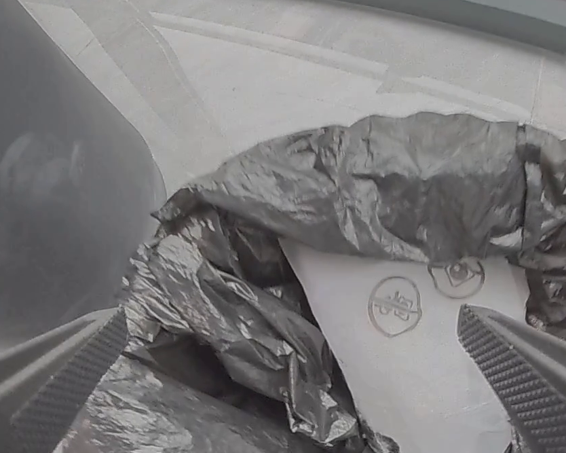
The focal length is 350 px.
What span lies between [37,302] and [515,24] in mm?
577

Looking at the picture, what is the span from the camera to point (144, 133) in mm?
463

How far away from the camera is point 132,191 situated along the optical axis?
12.72 inches

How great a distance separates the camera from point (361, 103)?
1.290 feet

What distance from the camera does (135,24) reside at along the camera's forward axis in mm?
570

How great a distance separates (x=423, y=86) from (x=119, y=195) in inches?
13.94

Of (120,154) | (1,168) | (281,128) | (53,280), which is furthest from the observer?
(281,128)

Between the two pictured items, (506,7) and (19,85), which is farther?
(506,7)

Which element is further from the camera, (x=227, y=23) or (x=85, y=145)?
(x=227, y=23)

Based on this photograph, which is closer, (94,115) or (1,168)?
(1,168)

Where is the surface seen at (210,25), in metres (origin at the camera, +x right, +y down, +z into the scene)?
(-0.123, -0.325, 0.510)

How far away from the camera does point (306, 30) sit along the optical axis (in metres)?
0.45

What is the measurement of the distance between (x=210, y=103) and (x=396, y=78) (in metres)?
0.25

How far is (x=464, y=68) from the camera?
1.214 feet

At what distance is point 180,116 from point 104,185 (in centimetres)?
21.3

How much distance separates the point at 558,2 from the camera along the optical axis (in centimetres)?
31.1

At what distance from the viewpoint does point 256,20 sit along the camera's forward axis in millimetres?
486

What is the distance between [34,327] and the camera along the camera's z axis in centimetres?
25.9

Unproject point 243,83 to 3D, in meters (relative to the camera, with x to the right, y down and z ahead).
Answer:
(-0.055, -0.192, 0.449)

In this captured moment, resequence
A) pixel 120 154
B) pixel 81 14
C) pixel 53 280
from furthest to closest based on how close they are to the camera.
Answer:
1. pixel 81 14
2. pixel 120 154
3. pixel 53 280

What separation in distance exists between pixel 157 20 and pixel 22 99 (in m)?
0.47

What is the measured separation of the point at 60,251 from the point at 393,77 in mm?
395

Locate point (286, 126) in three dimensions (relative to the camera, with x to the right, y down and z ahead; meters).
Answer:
(0.003, -0.121, 0.421)
